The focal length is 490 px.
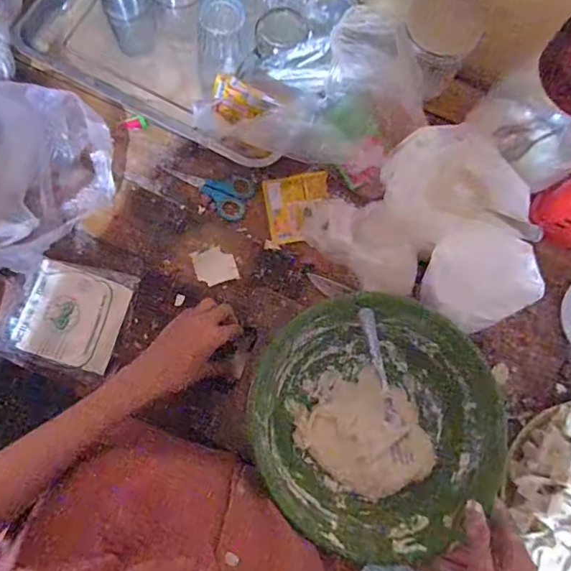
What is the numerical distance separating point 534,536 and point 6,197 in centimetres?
70.1

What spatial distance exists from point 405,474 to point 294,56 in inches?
18.73

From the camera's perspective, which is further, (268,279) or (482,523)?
(268,279)

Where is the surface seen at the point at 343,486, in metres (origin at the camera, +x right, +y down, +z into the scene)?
(0.060, 0.214, 0.536)

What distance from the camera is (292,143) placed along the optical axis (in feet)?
1.94

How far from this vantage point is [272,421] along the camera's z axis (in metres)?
0.52

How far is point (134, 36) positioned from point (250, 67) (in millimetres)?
218

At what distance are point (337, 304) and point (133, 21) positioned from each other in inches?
19.48

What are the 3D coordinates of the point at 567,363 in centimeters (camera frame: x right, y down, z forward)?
(32.7, 9.0, 60.4)

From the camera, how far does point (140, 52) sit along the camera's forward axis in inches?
27.84

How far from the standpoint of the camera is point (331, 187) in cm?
62.2

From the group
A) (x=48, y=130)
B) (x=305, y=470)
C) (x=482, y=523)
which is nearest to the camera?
(x=482, y=523)

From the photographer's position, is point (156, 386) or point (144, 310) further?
point (144, 310)

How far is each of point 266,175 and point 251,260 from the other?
11.3 centimetres

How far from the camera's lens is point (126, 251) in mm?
584

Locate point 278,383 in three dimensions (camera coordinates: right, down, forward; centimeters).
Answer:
(-0.9, 10.5, 52.6)

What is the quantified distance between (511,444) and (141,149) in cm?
55.5

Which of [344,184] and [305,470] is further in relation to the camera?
[344,184]

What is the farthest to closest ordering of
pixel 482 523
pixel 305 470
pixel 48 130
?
pixel 48 130 → pixel 305 470 → pixel 482 523

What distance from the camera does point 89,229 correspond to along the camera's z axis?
583 mm

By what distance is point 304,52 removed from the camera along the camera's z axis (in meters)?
0.56

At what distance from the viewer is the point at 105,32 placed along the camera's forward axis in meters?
0.68

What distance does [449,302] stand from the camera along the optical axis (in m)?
0.51
